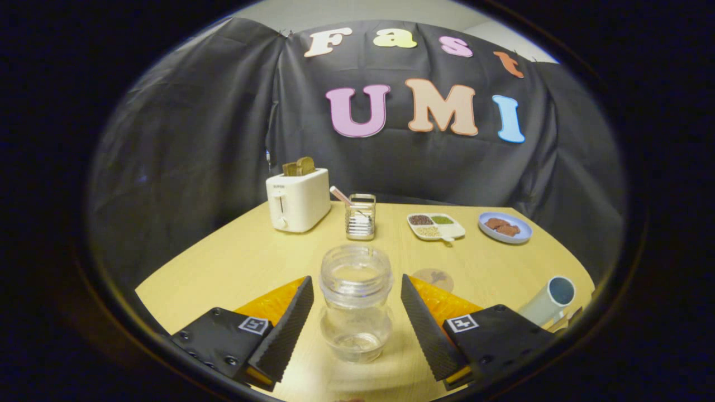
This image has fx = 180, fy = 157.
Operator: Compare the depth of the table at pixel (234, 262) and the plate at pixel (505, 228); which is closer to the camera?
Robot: table
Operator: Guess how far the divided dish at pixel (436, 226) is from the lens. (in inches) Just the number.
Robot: 18
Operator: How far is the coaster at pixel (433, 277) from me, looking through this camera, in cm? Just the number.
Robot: 29
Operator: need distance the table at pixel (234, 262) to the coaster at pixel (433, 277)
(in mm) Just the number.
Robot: 407
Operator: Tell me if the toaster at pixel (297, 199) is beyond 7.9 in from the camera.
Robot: yes
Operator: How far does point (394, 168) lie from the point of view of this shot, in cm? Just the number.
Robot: 74
